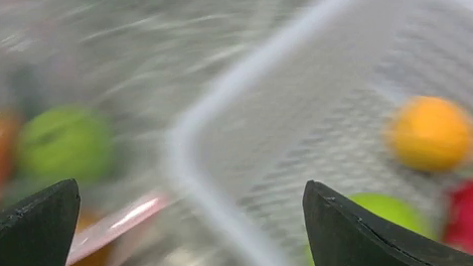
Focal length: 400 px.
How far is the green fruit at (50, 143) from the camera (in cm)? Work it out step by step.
Physical size ≈ 7.7 cm
Edges: (18, 145), (110, 141)
Apparent size = √((110 - 18)² + (145 - 141)²) = 92 px
Depth = focal length · physical size / apparent size = 400 · 7.7 / 92 = 33.5 cm
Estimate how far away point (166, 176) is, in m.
0.348
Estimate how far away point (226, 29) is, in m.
0.425
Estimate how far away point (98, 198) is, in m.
0.340
